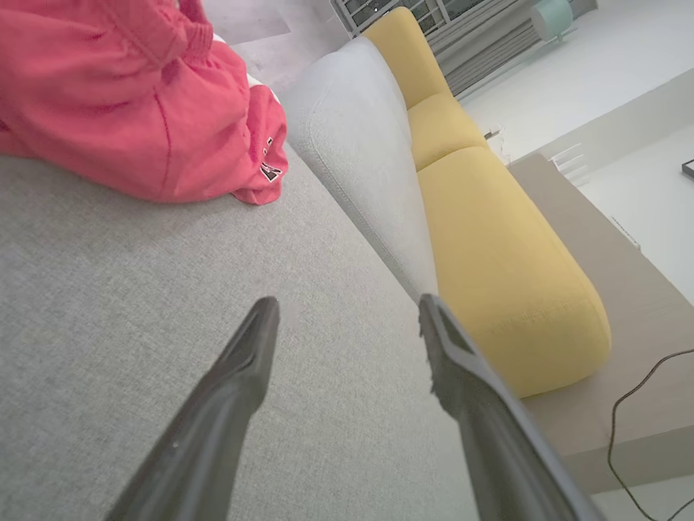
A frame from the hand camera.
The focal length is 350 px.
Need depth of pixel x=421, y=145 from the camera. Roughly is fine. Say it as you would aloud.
One hundred ninety-five centimetres.

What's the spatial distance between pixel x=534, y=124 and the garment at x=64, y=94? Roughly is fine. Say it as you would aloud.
Two hundred forty-eight centimetres.

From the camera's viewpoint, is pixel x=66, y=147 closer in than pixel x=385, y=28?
Yes.

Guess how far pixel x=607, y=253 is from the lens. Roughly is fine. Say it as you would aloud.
One hundred seventeen centimetres.

